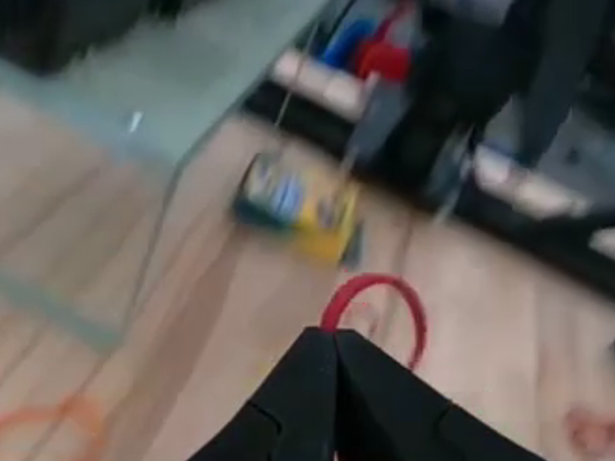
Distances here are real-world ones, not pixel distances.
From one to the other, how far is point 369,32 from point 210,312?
196.9 cm

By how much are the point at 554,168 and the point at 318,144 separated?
2.552 metres

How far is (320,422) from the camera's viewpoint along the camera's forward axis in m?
0.070

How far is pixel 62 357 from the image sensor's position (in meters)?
0.347

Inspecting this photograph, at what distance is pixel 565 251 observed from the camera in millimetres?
636

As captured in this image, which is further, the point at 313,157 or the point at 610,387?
the point at 313,157

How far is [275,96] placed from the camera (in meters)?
0.638

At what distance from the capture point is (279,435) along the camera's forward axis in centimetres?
6.6

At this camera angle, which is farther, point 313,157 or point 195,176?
point 313,157

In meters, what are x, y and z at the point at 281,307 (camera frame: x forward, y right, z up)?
(0.446, -0.020, -0.057)

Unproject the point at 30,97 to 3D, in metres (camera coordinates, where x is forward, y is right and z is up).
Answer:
(0.276, -0.128, 0.061)

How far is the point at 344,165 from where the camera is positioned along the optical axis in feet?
2.003

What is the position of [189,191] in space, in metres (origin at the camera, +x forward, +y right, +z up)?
(0.501, -0.098, 0.032)

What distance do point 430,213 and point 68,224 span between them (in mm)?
354

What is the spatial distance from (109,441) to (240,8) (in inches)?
11.64

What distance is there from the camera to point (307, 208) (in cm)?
50.7

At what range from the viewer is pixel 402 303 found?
504 mm

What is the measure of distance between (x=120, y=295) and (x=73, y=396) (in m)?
0.082

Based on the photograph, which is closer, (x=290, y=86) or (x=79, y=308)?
(x=79, y=308)

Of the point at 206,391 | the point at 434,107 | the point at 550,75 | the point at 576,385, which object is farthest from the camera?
the point at 434,107

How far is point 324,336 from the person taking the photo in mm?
101

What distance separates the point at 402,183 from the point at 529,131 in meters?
0.440

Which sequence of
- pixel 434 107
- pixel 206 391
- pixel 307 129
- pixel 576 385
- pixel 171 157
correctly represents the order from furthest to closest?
pixel 307 129 → pixel 434 107 → pixel 576 385 → pixel 206 391 → pixel 171 157
